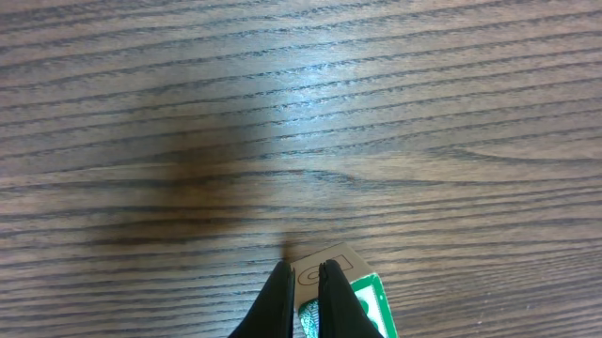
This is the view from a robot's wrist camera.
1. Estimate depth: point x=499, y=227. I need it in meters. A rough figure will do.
0.15m
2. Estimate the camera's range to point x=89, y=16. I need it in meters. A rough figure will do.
0.10m
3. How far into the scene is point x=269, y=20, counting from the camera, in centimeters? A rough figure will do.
12cm
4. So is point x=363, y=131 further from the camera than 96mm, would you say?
yes
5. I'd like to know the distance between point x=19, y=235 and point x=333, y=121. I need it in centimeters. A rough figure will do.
12cm
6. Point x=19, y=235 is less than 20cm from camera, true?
yes
